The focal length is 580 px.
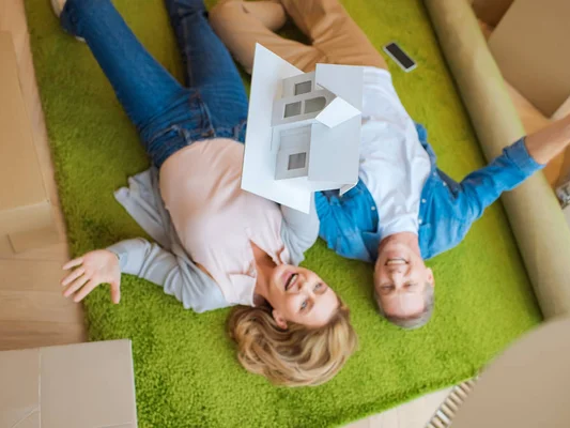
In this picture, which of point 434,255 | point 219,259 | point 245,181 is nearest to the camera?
point 245,181

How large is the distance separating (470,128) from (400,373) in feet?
2.60

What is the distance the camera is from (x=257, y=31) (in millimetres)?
1568

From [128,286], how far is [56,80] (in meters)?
0.56

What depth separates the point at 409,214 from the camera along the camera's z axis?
4.57 feet

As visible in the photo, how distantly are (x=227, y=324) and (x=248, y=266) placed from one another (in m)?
0.20

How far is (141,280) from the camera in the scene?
138 cm

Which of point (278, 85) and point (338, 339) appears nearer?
point (278, 85)

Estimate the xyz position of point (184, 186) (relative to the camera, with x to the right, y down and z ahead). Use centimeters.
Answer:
(-22, -6, 127)

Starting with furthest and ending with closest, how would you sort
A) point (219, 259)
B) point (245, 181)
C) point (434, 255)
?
point (434, 255) > point (219, 259) > point (245, 181)

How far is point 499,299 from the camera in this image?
5.23 feet

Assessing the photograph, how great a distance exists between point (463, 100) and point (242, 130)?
81 cm

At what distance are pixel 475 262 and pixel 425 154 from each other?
355mm

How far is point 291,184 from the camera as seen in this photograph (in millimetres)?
987

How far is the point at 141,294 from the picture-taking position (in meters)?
1.37

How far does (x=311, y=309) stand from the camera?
1.25 m

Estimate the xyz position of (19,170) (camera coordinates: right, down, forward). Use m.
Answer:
(-0.49, -0.08, 1.08)

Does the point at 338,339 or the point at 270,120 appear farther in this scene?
the point at 338,339

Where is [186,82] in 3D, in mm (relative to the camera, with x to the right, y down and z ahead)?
(-260, -347, 1530)

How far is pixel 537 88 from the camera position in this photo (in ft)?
6.07

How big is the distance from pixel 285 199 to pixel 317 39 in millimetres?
795

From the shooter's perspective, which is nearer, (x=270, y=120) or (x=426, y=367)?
(x=270, y=120)

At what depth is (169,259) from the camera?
1.31 metres
